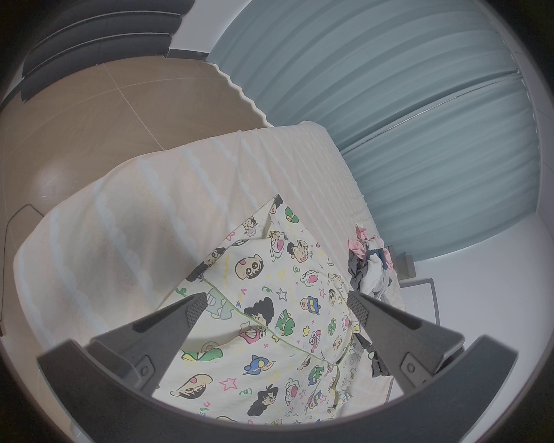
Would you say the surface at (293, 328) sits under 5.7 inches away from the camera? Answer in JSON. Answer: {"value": false}
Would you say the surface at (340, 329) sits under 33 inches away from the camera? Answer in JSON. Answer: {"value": true}
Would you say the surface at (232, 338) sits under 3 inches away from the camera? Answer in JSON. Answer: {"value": false}
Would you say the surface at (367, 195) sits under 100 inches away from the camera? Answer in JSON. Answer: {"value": true}
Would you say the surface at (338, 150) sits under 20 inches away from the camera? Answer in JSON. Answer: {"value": false}
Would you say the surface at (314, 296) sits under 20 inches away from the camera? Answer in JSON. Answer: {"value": true}
